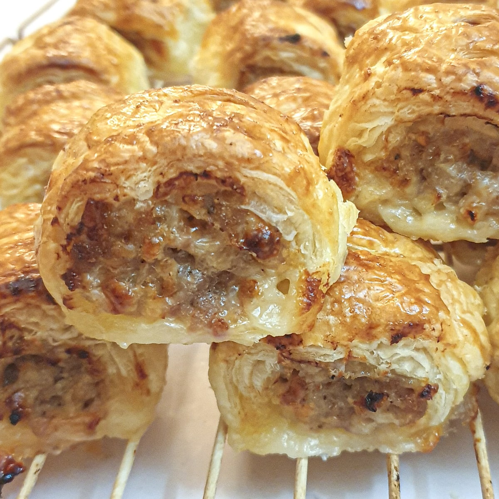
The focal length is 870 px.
Input: Compared to 3 cm, is the golden brown pastry at pixel 189,222 wider?
A) No
B) Yes
Output: B
Input: At what distance from the camera does the sausage meat filling at pixel 174,253 appear?
A) 14 cm
B) 7 cm
Output: A
